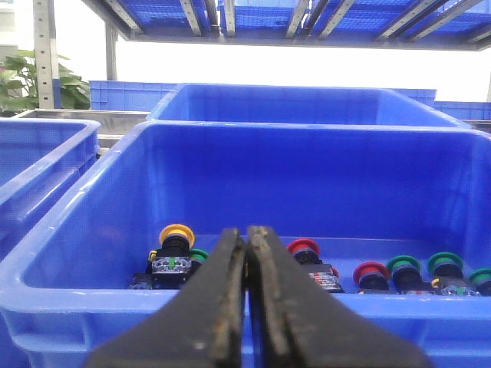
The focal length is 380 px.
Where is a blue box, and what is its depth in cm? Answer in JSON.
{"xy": [198, 103], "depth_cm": 78.1}
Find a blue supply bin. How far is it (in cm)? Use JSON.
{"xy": [379, 193], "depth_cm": 49.8}
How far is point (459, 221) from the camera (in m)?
0.49
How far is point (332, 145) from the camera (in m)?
0.47
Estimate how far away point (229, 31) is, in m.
1.97
